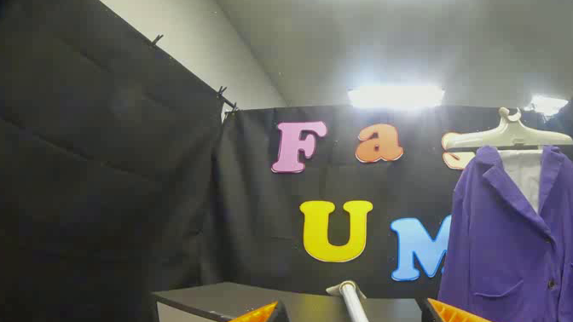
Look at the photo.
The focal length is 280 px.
<question>What is the depth value of point [415, 221]?</question>
<answer>4 ft</answer>
<question>Pick the nearer of the purple jacket and point [385, 276].</question>
<answer>the purple jacket</answer>
